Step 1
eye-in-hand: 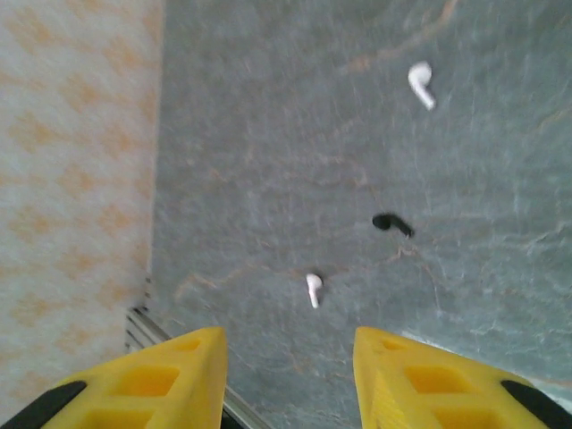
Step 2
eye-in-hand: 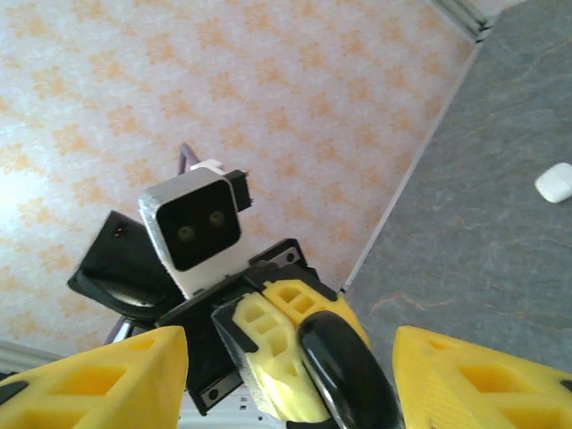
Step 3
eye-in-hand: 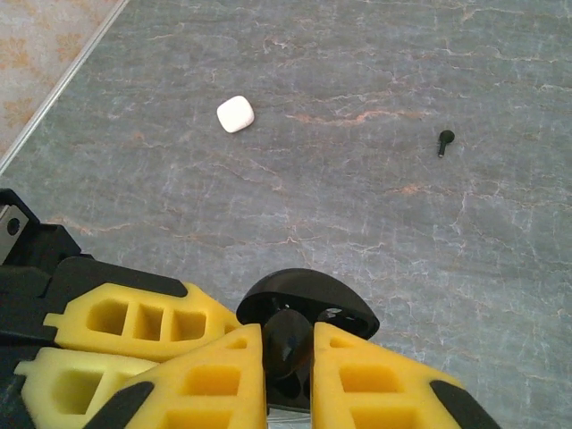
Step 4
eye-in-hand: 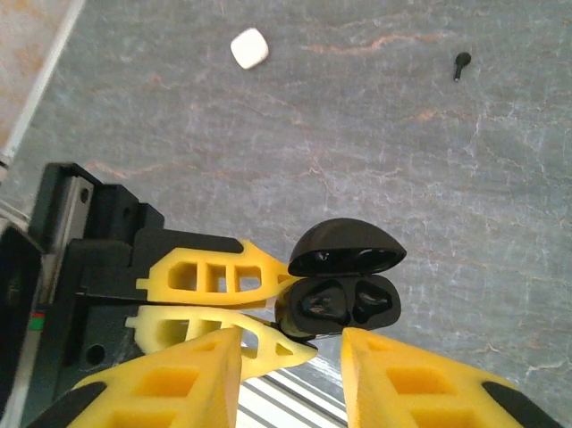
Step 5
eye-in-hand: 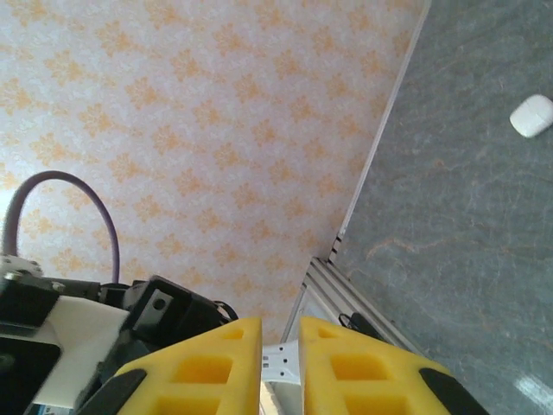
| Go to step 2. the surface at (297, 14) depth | 0.669 m |
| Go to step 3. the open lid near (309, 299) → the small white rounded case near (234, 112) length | 0.392 m |
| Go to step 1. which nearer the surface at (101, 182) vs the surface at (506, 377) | the surface at (506, 377) |
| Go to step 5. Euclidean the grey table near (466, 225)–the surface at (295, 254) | 0.426 m |
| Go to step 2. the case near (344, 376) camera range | 0.116 m |
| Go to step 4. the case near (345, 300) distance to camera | 0.128 m |
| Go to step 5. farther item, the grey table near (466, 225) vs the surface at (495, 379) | the grey table near (466, 225) |
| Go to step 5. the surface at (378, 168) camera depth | 0.692 m |
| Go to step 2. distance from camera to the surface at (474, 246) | 0.512 m |
